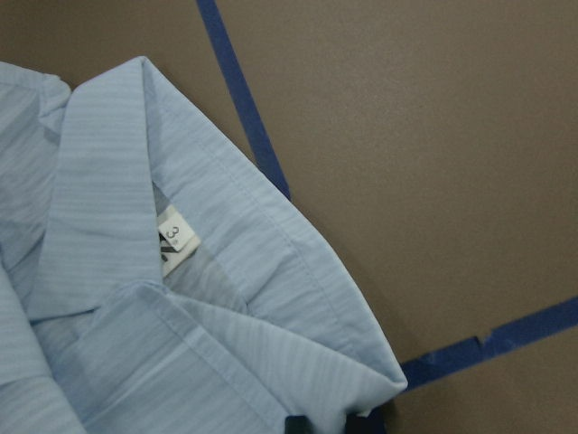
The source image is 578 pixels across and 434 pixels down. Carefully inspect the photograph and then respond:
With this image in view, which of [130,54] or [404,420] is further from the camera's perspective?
[130,54]

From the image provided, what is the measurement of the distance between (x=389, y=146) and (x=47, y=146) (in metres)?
0.174

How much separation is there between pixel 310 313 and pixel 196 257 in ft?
0.187

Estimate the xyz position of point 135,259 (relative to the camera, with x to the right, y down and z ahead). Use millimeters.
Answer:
(-69, 20, 187)

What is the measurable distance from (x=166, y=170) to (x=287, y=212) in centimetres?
6.4

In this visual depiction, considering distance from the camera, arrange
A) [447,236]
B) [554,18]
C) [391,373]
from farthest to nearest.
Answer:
[554,18] > [447,236] > [391,373]

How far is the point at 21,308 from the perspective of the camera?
0.183m

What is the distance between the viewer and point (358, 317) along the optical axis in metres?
0.166

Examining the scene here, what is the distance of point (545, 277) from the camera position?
0.171 meters

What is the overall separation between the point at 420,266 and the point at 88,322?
5.73 inches

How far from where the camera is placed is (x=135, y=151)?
0.202 m

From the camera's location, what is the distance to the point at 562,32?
20.7 centimetres

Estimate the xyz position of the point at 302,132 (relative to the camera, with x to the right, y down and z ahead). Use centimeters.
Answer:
(0.6, -4.1, 20.5)

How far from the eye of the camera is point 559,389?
0.514ft

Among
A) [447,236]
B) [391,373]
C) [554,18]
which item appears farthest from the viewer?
[554,18]

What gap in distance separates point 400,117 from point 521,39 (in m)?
0.075

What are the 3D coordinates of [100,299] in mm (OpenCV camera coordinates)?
(-83, 37, 183)

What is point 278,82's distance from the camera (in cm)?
21.6

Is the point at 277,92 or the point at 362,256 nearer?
the point at 362,256

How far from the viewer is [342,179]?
195 millimetres

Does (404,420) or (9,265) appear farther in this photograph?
(9,265)

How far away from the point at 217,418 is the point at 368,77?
0.561 ft

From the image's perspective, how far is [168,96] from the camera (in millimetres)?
214
